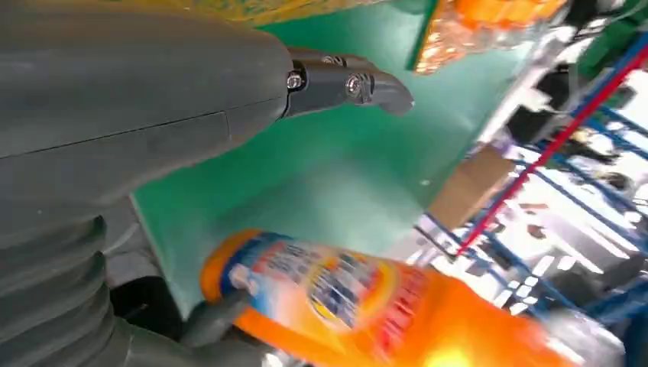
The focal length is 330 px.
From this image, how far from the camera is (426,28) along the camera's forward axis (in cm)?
36.6

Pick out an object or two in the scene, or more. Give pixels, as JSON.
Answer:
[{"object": "bottle", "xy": [359, 298]}]

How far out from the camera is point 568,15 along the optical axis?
603mm

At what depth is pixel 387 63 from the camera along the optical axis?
36.1 cm
